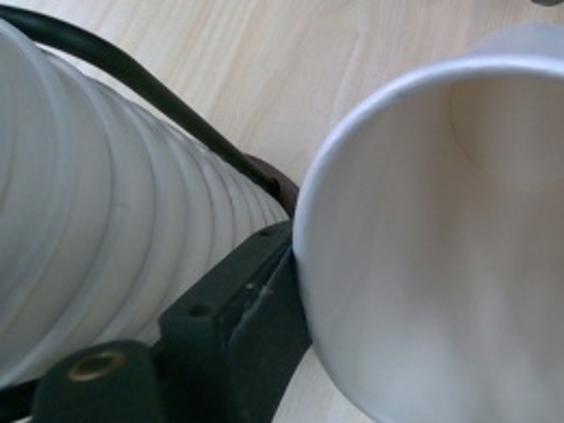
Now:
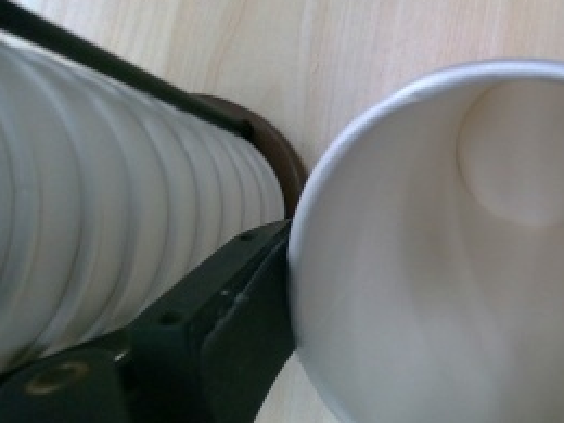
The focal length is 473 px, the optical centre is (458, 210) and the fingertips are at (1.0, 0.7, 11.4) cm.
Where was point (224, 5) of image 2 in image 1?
[267, 78]
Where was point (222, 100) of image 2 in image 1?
[254, 158]
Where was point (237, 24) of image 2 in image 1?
[277, 95]
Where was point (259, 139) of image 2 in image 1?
[284, 198]
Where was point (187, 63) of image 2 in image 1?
[225, 125]
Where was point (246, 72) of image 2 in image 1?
[278, 137]
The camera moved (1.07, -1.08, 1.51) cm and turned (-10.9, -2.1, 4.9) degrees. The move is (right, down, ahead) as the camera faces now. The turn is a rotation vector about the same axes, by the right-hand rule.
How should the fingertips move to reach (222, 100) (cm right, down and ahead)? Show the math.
Match in image 1: (254, 158)
Lens distortion: small
Without the rotation = (254, 158) rotated by (10.9, 2.1, -4.9) degrees = (260, 83)
Shift in x = 260 - 222 = 38 px
Pixels from centre = 260 - 458 = -198 px
Depth = (focal length * move right - pixels from centre * move ahead) / shift = (473 * 1.07 - (-198) * 1.51) / 38 = (506.11 - (-298.98)) / 38 = 805.09 / 38 = 21.2 cm
Right of the camera = (x - centre x) * depth / focal length = (222 - 458) * 21.2 / 473 = -10.6 cm
Down from the camera = (y - centre y) * depth / focal length = (100 - 210) * 21.2 / 473 = -4.9 cm
Offset = (right, down, depth) - fingertips = (-10.6, -4.9, 21.2) - (1.0, 0.7, 11.4) = (-11.6, -5.6, 9.8) cm
Between the fingers? no
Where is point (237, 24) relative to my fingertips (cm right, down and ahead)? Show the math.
Match in image 1: (277, 95)
Lens distortion: small
Without the rotation = (277, 95) rotated by (10.9, 2.1, -4.9) degrees = (272, 13)
Shift in x = 272 - 237 = 35 px
Pixels from centre = 272 - 458 = -186 px
Depth = (focal length * move right - pixels from centre * move ahead) / shift = (473 * 1.07 - (-186) * 1.51) / 35 = (506.11 - (-280.86)) / 35 = 786.97 / 35 = 22.5 cm
Right of the camera = (x - centre x) * depth / focal length = (237 - 458) * 22.5 / 473 = -10.5 cm
Down from the camera = (y - centre y) * depth / focal length = (24 - 210) * 22.5 / 473 = -8.8 cm
Offset = (right, down, depth) - fingertips = (-10.5, -8.8, 22.5) - (1.0, 0.7, 11.4) = (-11.5, -9.5, 11.1) cm
Between the fingers? no
